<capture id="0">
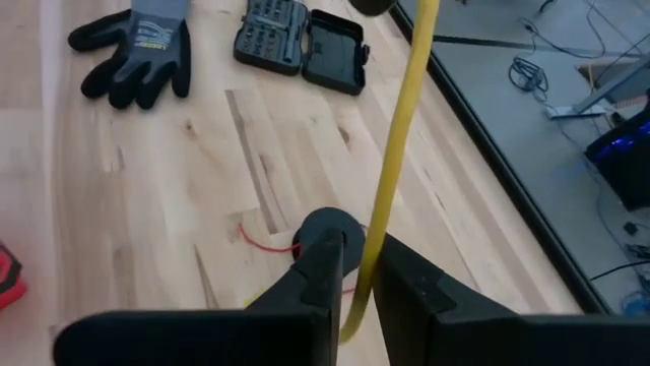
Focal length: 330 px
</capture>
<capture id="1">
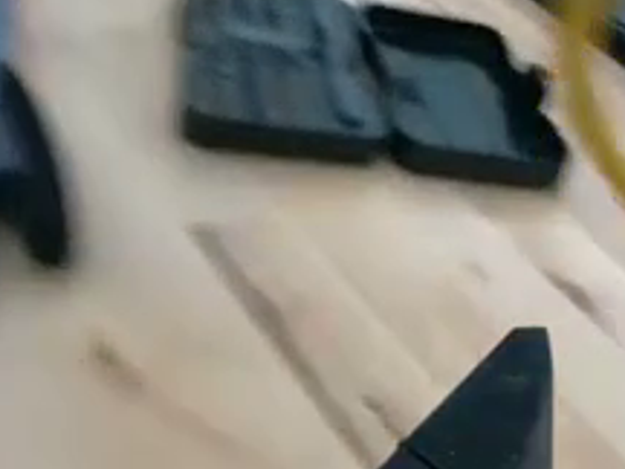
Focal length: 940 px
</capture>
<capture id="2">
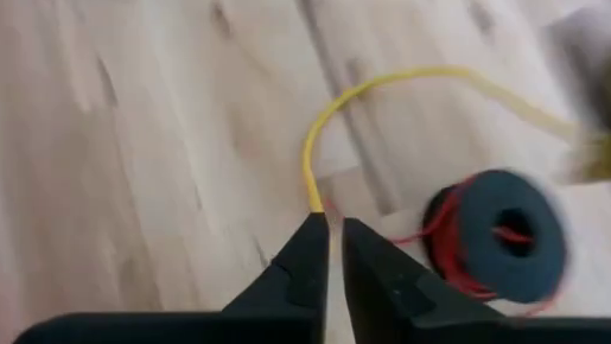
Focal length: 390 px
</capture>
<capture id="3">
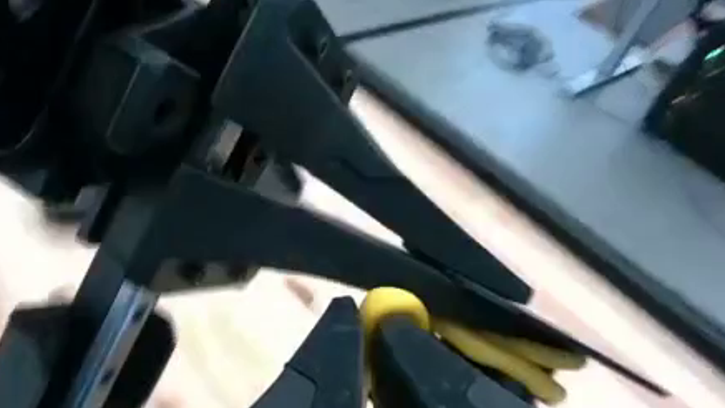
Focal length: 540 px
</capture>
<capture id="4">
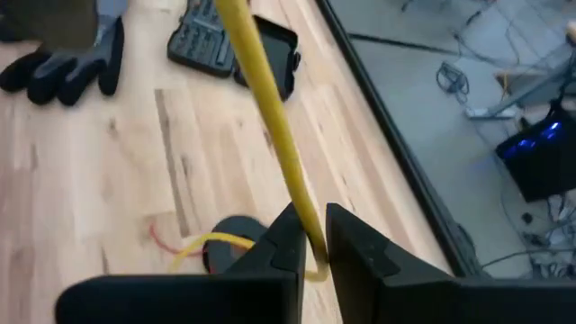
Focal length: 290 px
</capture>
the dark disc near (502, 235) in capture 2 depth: 7.7 inches
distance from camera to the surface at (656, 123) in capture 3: 96.9 inches
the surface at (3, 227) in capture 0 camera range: 10.2 inches
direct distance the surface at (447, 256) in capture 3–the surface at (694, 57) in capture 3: 104.0 inches
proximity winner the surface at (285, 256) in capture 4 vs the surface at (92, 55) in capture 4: The surface at (285, 256) in capture 4
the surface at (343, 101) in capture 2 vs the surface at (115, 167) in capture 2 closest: The surface at (115, 167) in capture 2
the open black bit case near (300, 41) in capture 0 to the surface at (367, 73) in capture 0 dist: 4.5 inches
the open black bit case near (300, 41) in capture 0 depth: 18.6 inches
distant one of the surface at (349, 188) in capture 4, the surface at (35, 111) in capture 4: The surface at (349, 188) in capture 4
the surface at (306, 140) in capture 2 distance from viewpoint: 8.4 inches
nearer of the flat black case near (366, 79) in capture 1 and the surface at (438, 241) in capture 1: The surface at (438, 241) in capture 1
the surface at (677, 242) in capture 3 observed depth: 77.3 inches
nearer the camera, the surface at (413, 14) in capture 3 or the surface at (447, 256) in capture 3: The surface at (447, 256) in capture 3
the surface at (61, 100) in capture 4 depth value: 12.1 inches
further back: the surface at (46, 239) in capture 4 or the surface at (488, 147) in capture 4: The surface at (488, 147) in capture 4
